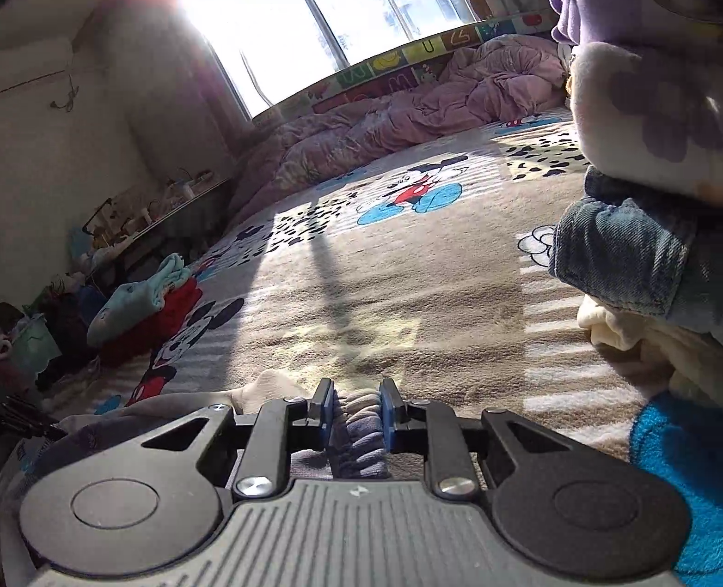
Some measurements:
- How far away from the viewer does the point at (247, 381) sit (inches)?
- Around 11.8 inches
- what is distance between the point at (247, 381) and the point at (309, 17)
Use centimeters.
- Around 180.7 centimeters
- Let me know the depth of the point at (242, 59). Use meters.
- Around 1.535 meters
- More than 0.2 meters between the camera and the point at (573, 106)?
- No
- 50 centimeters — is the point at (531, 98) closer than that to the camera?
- No
